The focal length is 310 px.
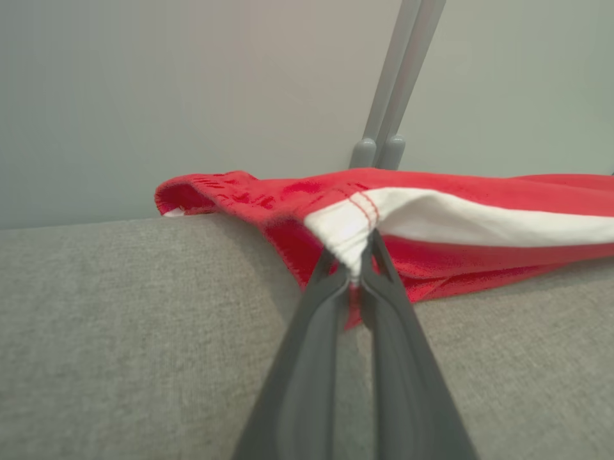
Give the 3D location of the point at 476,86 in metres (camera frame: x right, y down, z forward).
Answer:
(0.271, -0.231, 0.462)

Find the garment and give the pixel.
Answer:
(510, 192)

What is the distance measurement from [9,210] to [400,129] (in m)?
0.520

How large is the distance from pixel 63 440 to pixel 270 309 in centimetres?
6.5

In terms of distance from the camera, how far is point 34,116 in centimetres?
34.4

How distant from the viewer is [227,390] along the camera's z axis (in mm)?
96

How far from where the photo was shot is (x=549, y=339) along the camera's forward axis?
120mm

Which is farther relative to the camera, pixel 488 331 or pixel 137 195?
pixel 137 195

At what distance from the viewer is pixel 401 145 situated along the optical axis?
505 mm

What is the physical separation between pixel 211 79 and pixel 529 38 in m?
0.468

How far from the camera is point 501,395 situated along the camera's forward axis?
0.329ft

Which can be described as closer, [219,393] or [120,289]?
[219,393]

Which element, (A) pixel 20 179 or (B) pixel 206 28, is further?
(A) pixel 20 179

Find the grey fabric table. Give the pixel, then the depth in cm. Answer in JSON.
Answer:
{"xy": [95, 331], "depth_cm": 10.6}

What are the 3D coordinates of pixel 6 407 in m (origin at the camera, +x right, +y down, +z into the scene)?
(-0.078, 0.047, 0.086)

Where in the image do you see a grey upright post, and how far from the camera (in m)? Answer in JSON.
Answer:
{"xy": [392, 96], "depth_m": 0.436}

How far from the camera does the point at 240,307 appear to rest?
0.119 meters

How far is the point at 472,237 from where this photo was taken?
0.366ft

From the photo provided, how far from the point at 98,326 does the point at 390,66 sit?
42.7cm

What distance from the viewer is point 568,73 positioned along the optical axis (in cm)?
48.2
